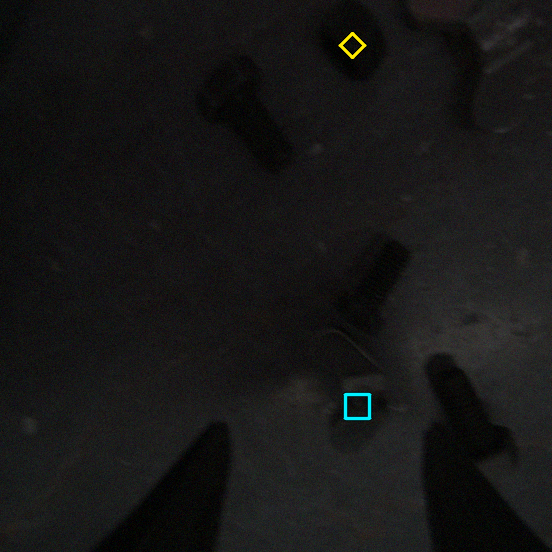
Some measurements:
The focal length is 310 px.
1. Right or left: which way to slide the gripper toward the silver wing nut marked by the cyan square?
Right
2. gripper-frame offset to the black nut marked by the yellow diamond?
Right: 11 mm, up: 102 mm and forward: 51 mm
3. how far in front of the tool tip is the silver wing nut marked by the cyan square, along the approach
23 mm
